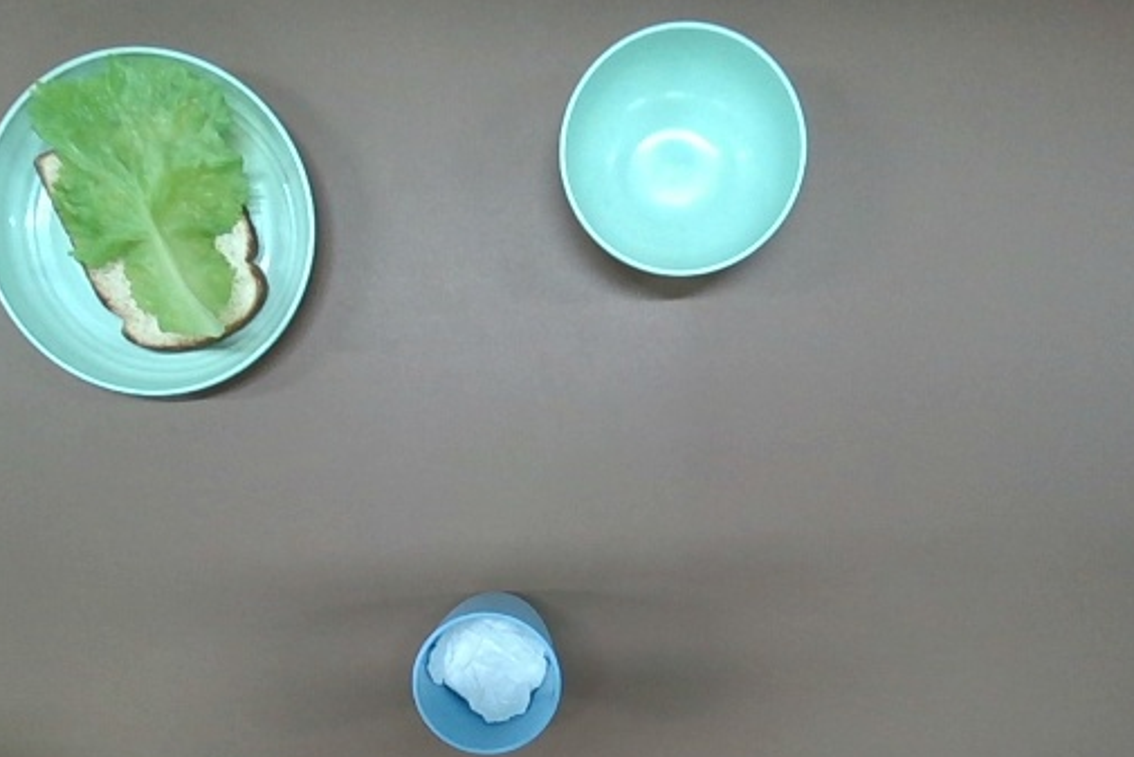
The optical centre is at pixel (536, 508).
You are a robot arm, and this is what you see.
Query: Express the location of the blue cup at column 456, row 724 relative to the camera as a 3D vector in centimetres, with the axes being x right, y up, z forward.
Result: (-4.5, -12.3, 49.4)
